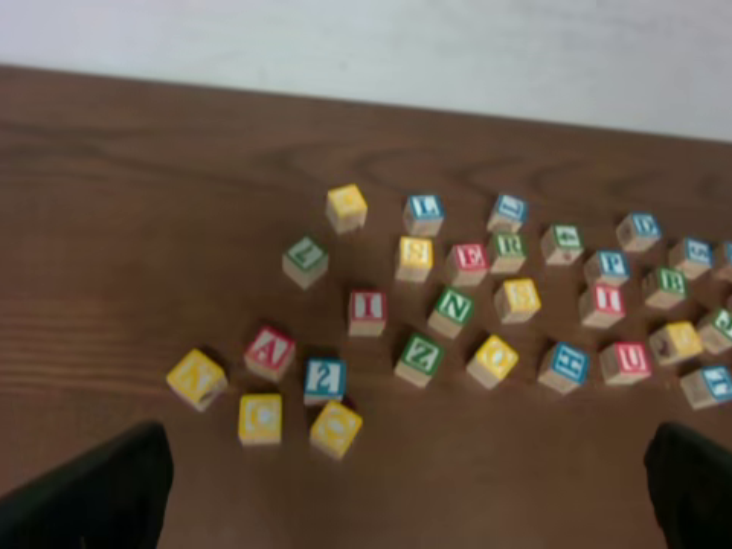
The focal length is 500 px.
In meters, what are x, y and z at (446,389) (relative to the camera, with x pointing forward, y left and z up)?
(0.431, -0.071, -0.101)

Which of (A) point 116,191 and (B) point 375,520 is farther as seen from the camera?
(A) point 116,191

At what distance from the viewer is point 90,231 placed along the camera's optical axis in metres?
0.47

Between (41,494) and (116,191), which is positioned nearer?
(41,494)

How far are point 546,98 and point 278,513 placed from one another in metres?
0.53

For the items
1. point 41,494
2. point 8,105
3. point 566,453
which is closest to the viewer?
point 41,494

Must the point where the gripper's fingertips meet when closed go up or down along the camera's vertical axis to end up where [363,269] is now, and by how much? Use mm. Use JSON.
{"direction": "up", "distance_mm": 39}

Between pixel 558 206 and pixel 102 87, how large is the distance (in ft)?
1.70

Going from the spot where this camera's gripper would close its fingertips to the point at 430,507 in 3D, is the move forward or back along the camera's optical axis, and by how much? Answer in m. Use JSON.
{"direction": "forward", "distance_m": 0.288}

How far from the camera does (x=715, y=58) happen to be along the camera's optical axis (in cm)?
54.0

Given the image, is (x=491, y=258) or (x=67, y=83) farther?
(x=67, y=83)

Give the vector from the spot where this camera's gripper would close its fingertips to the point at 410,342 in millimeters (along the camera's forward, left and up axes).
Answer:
(322, -32, -23)

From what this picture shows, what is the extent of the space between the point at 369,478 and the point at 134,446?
331 millimetres

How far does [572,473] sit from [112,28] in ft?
2.00

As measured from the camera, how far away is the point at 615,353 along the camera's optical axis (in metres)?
0.44

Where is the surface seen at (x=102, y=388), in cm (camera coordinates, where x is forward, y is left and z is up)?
(39.9, 20.3, -8.8)

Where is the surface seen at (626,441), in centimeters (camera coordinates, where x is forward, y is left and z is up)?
(42.6, -23.4, -15.1)

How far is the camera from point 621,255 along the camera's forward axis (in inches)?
19.32

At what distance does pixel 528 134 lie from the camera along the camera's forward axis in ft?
1.98

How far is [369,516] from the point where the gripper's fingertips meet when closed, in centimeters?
31.8

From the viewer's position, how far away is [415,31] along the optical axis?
1.689ft

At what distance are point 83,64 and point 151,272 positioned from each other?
0.887 feet

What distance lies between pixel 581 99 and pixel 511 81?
99mm

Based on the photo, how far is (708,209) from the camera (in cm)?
58.3

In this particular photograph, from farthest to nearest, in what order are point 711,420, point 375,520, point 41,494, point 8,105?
point 8,105, point 711,420, point 375,520, point 41,494

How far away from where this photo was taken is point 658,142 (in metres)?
0.63

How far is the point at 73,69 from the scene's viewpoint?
0.56m
